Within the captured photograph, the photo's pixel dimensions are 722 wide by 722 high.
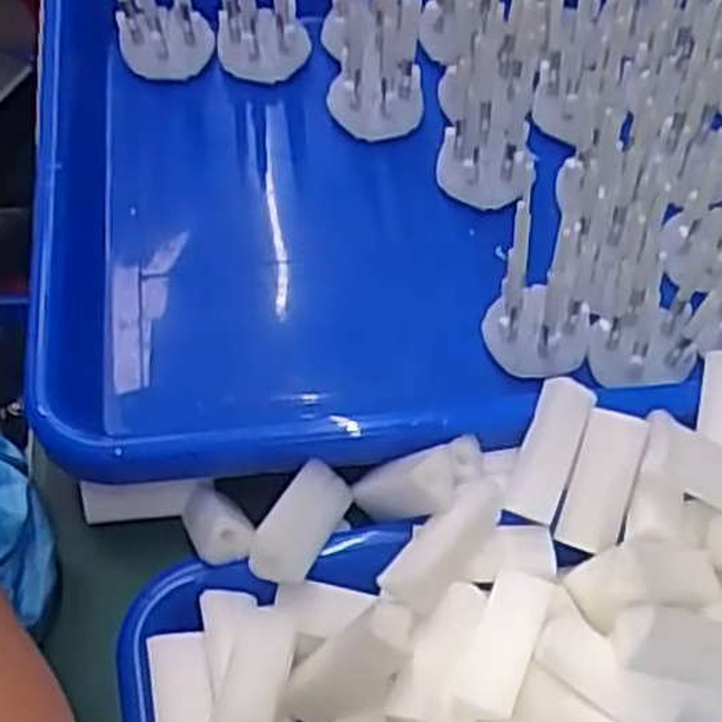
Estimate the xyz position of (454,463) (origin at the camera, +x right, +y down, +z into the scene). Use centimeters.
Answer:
(3.1, 3.4, 31.1)

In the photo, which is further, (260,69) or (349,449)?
(260,69)

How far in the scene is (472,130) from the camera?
15.02 inches

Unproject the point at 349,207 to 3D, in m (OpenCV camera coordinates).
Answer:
(-0.004, -0.061, 0.428)

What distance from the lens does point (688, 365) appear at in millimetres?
345

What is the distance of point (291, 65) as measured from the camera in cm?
44.5

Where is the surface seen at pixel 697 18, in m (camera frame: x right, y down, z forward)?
(0.143, -0.140, 0.436)

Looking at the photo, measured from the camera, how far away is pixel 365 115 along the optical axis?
425mm

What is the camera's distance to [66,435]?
0.324 meters

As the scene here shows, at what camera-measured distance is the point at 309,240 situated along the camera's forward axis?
0.431 m

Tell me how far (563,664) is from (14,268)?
2.215ft

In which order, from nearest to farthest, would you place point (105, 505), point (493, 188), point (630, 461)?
point (630, 461)
point (105, 505)
point (493, 188)

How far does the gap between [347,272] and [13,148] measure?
539mm

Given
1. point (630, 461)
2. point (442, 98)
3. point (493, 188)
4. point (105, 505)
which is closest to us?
point (630, 461)

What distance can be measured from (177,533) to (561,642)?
14.7 cm

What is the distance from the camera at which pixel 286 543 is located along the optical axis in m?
0.303

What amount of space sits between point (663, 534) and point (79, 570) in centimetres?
20.7

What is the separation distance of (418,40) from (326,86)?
0.164ft

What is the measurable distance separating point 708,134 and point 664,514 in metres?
0.183

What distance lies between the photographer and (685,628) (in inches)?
10.47

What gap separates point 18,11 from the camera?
1117 millimetres

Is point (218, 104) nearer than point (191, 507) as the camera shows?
No

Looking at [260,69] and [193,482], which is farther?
[260,69]
